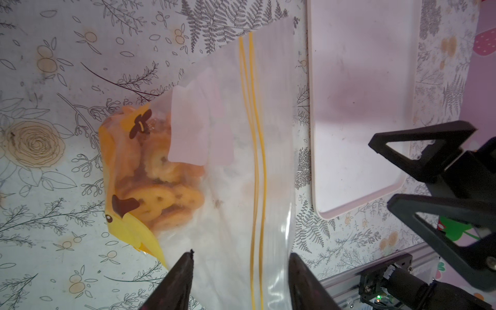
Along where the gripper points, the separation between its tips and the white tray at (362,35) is 11.1 inches.
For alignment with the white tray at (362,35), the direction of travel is right.
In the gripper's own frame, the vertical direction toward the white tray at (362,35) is up.
